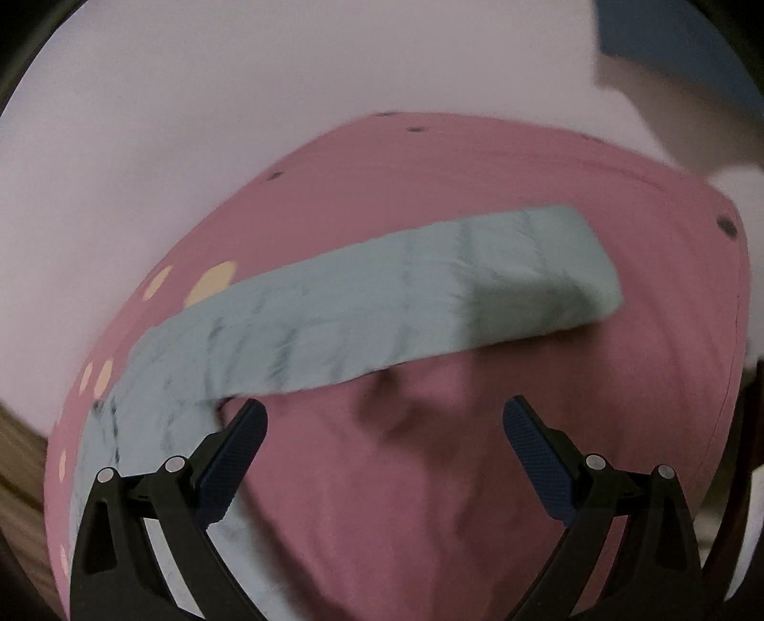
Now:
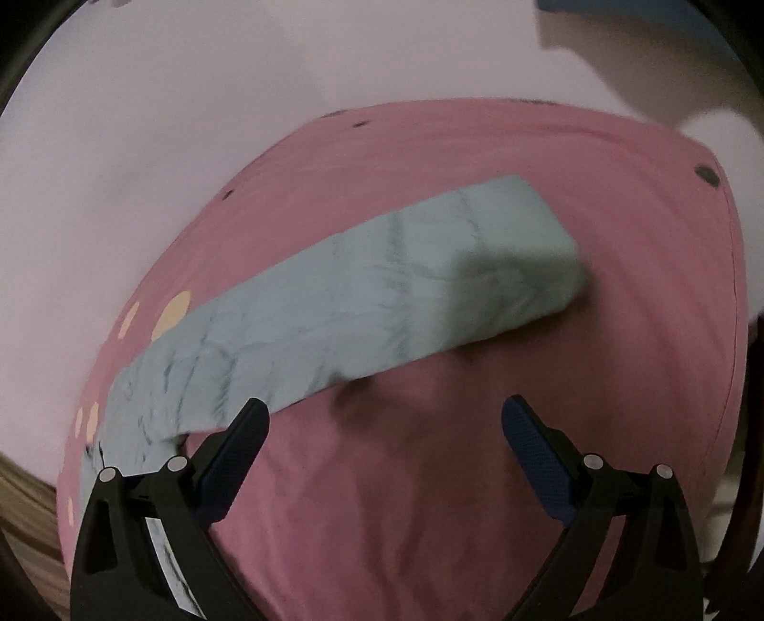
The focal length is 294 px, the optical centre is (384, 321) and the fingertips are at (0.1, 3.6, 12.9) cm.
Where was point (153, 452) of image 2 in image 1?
[184, 414]
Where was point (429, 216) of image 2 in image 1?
[497, 229]
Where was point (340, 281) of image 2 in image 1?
[411, 273]
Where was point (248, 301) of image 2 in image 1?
[309, 279]
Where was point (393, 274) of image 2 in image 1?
[465, 275]
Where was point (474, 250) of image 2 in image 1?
[536, 263]
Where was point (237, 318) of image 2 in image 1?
[292, 294]
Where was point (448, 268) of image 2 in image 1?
[514, 275]
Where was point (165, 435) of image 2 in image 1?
[202, 398]
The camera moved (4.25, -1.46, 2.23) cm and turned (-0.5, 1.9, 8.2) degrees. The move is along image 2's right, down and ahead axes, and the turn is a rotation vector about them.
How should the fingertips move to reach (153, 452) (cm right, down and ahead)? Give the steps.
Same point in image 1: (184, 414)
Lens distortion: too large to triangulate
Estimated depth ~ 20.7 cm
Right of the camera ~ -23.6 cm
Down from the camera ~ 13.4 cm
From the fingertips = (right, down, depth) - fingertips = (-23.6, 13.4, 20.7) - (0.1, 3.6, 12.9) = (-23.7, 9.8, 7.8) cm
Would closing now pinch that exact spot? no
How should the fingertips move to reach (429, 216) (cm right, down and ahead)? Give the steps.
Same point in image 1: (497, 229)
Lens distortion: too large to triangulate
Estimated depth ~ 21.4 cm
Right of the camera ~ 3.4 cm
Down from the camera ~ -8.0 cm
From the fingertips = (right, down, depth) - fingertips = (3.4, -8.0, 21.4) - (0.1, 3.6, 12.9) = (3.3, -11.6, 8.5) cm
Would closing now pinch that exact spot? no
